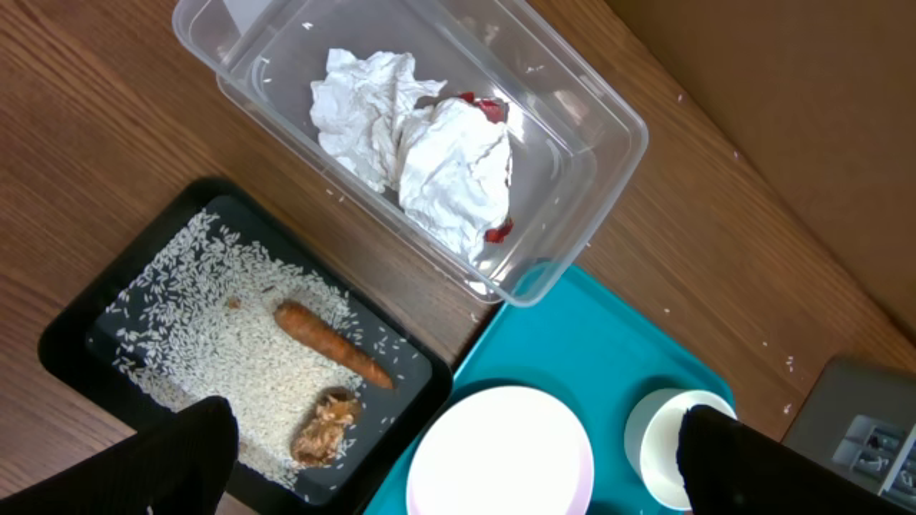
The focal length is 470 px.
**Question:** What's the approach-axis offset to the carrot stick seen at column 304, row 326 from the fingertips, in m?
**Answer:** 0.249 m

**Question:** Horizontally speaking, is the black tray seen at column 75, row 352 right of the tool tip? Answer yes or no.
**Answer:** no

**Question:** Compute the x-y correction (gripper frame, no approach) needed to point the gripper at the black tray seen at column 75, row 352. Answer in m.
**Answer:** 0.302 m left / 0.152 m down

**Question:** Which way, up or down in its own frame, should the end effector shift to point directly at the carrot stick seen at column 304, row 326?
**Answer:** down

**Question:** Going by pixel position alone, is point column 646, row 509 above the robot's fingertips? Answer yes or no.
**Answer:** no

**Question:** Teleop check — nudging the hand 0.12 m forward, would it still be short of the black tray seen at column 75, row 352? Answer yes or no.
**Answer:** yes

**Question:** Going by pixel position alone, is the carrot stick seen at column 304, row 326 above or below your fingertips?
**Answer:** above

